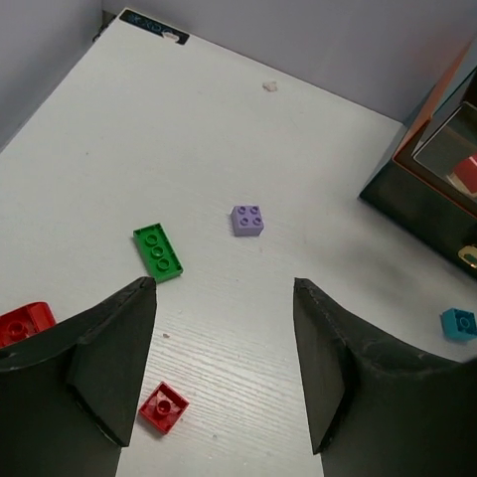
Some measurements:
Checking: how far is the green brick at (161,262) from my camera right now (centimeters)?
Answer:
42.2 centimeters
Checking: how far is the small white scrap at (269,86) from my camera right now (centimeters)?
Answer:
63.1 centimeters
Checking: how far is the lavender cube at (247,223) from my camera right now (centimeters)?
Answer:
46.1 centimeters
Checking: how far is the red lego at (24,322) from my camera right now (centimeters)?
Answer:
34.7 centimeters
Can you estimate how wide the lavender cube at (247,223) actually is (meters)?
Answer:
0.036 meters
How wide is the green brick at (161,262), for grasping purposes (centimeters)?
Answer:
3.5 centimeters
